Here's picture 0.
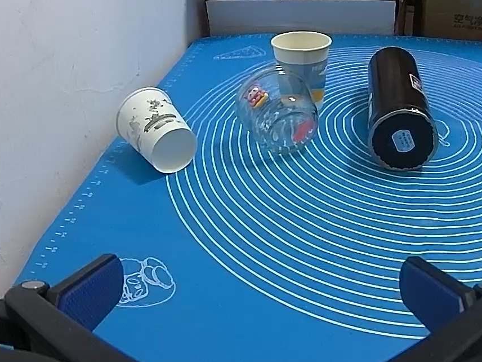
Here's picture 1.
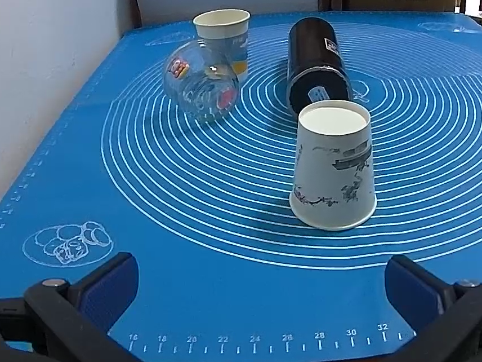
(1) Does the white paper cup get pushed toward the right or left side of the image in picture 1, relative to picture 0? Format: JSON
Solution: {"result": "right"}
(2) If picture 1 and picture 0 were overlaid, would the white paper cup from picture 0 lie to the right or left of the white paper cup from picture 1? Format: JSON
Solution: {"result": "left"}
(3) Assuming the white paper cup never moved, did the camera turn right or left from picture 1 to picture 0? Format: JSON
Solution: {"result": "right"}
